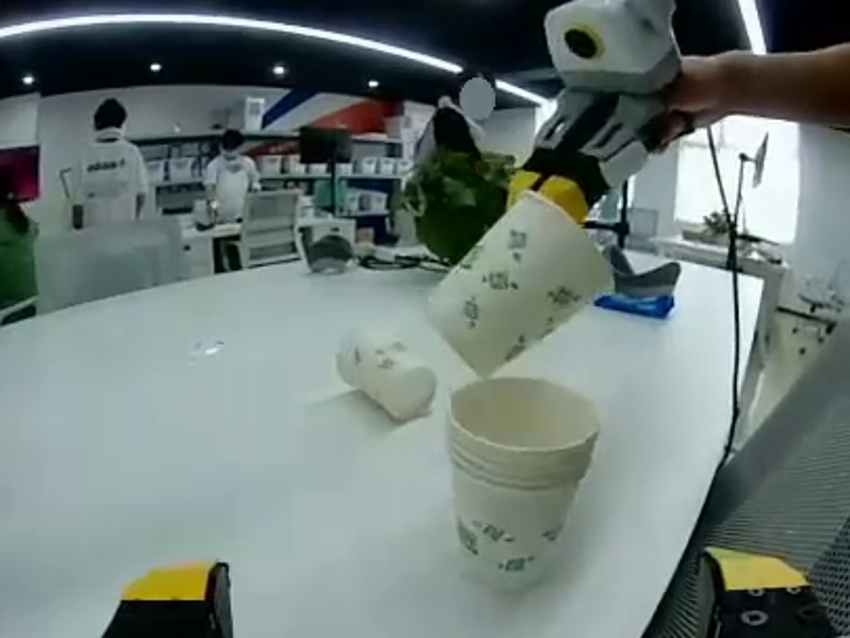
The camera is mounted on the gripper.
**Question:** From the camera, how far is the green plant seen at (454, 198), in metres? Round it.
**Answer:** About 0.82m from the camera.

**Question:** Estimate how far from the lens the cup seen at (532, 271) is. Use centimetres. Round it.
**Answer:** Approximately 22cm.

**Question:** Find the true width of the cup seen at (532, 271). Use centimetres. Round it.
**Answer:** 6cm

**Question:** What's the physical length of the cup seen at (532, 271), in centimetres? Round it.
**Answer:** I'd guess 9cm.

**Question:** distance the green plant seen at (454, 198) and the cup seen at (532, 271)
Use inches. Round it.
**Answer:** Close to 26in.

